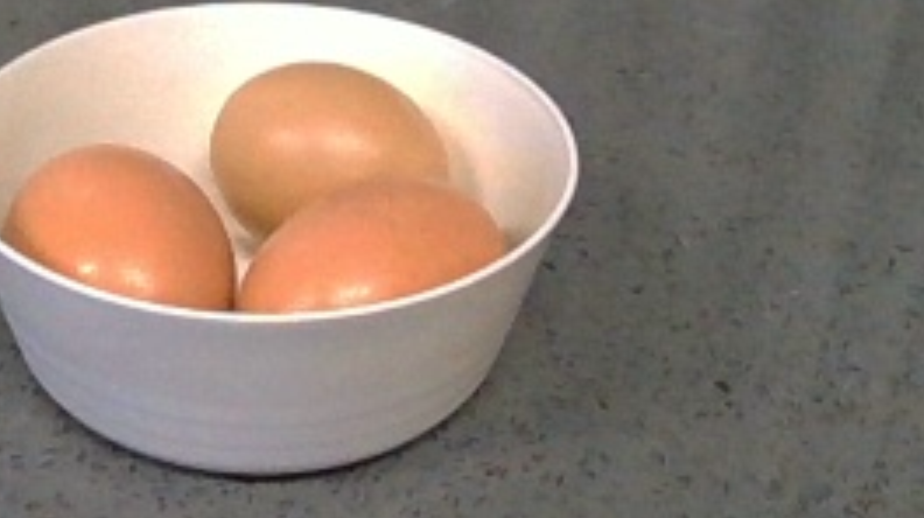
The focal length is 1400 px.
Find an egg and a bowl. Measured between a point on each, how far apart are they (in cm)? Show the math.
Egg: at (106, 215), depth ≈ 25.3 cm
Bowl: at (204, 390), depth ≈ 23.3 cm
Difference in the image plane ≈ 3.4 cm
Depth difference = 25.3 − 23.3 = 2.0 cm
Distance = √(difference in the image plane² + depth difference²) = √(3.4² + 2.0²) = 3.9 cm
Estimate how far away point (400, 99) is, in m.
0.297
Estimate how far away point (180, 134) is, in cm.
31.4
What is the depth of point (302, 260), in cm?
24.3
